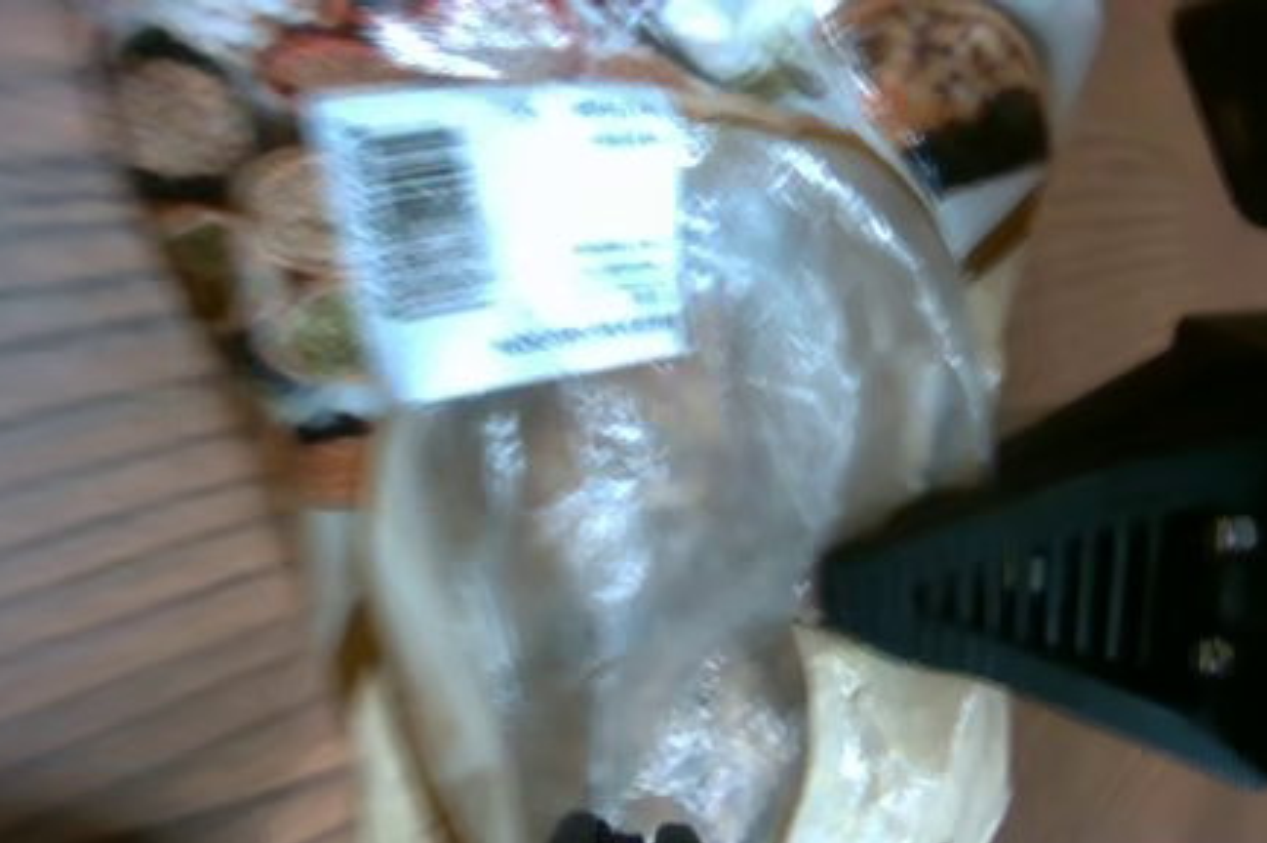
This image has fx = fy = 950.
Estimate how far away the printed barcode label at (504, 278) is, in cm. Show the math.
Physical size ~ 4.1 cm
Edges: (491, 87), (512, 385)
Size in pixels = sqrt((512 - 491)**2 + (385 - 87)**2) = 299 px
Depth = focal length * physical size / size in pixels = 950 * 4.1 / 299 = 13.0 cm
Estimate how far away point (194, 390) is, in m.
0.134
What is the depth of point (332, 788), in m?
0.152
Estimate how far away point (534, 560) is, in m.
0.145
